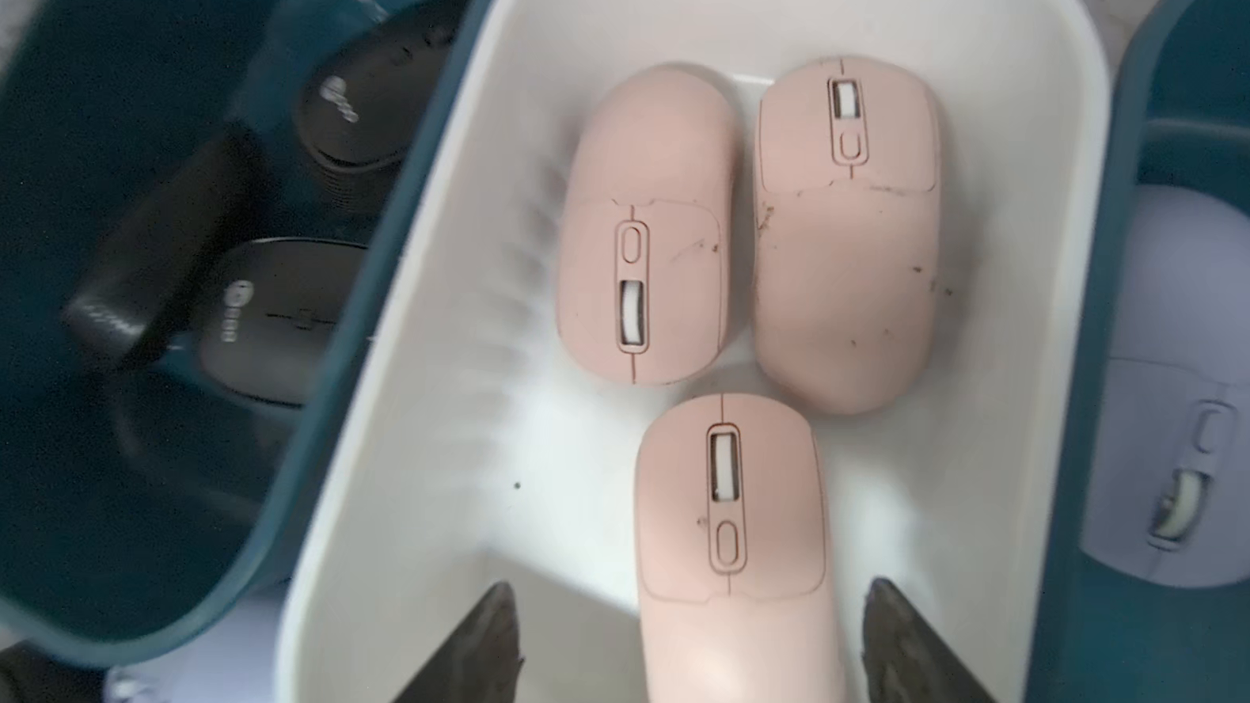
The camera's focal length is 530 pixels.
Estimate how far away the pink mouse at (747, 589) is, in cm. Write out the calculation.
Real size ≈ 5.3 cm
Endpoints: (640, 602), (831, 580)
Apparent size = √((831 - 640)² + (602 - 580)²) = 192 px
Distance = focal length · real size / apparent size = 530 · 5.3 / 192 = 14.6 cm
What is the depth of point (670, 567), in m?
0.146
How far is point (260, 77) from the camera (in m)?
0.236
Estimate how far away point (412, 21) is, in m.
0.203
